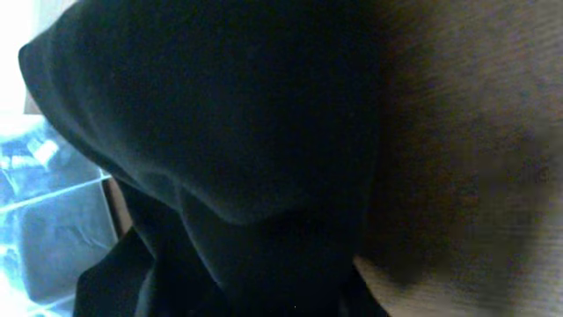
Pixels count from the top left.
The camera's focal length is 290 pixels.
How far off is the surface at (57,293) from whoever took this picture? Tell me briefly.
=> About 25.9 centimetres from the camera.
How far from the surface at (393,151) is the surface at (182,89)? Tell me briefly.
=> 6.4 centimetres or so.
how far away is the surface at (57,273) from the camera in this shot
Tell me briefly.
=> It's 26.4 centimetres away.
